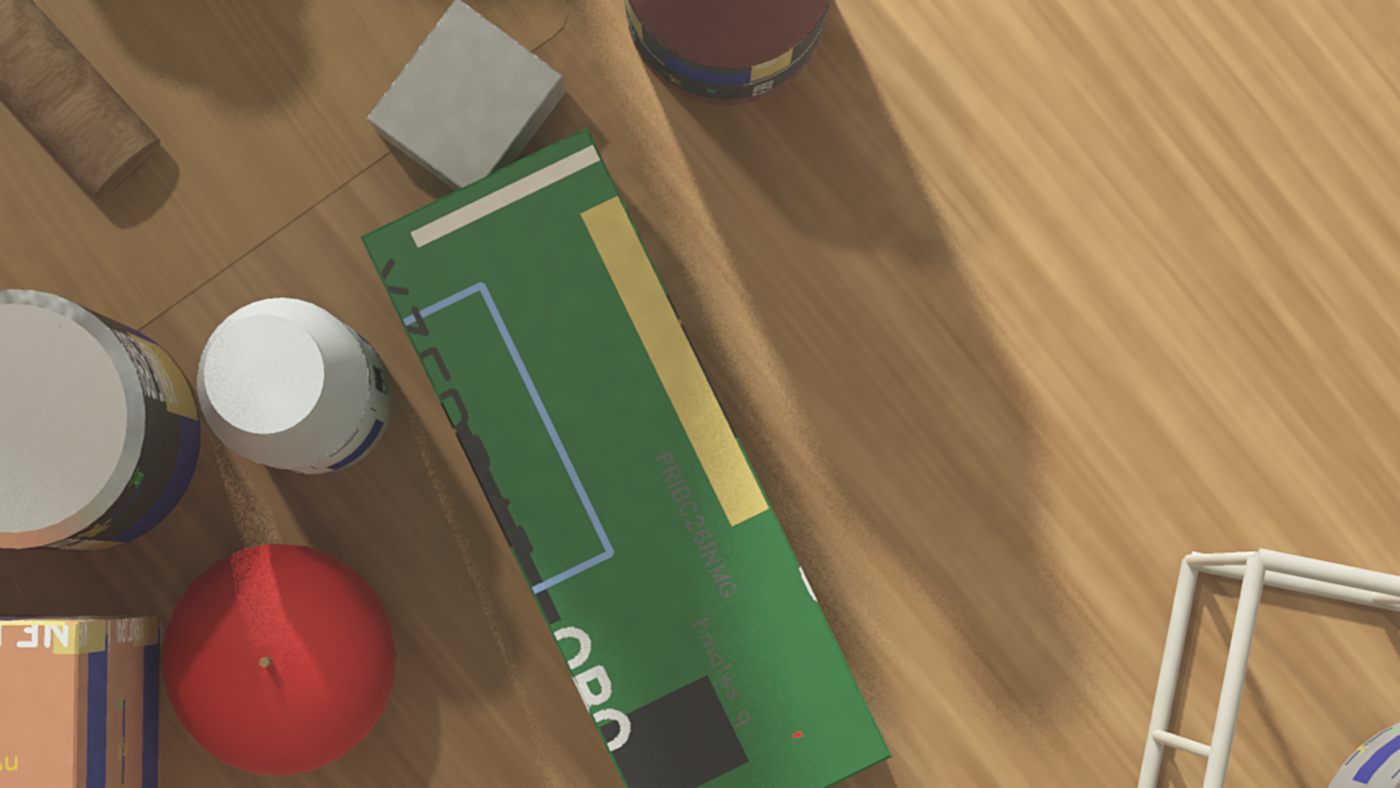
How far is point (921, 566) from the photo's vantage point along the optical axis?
1.119 metres

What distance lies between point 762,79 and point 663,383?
0.303 feet

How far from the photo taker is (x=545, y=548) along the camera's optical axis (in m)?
1.047

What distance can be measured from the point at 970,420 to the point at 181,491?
8.81 inches

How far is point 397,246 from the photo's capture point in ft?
3.449

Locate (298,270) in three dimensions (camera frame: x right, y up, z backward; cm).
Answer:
(-11.4, 3.5, -112.3)

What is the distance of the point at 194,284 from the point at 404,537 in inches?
3.69

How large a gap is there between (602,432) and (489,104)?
0.104 meters

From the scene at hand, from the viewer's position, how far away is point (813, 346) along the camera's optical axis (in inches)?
44.19

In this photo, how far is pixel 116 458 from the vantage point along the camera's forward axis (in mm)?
998

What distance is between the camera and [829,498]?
1.120 m

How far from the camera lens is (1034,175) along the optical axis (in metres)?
1.125

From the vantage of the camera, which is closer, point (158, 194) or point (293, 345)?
point (293, 345)

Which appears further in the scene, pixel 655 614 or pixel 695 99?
pixel 695 99

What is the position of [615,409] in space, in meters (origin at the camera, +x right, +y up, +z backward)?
(-0.022, -0.004, -1.049)

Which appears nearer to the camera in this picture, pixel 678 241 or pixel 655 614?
pixel 655 614

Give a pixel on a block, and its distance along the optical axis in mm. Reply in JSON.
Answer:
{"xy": [467, 99], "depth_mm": 1090}

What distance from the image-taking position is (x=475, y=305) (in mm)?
1050
